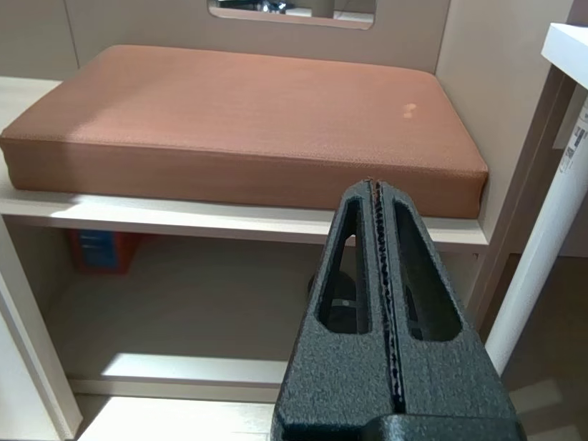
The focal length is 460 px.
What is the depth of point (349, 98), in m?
0.790
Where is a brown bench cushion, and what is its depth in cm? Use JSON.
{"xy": [179, 124], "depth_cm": 65.9}
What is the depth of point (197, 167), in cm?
63.1
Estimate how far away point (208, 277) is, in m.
1.014
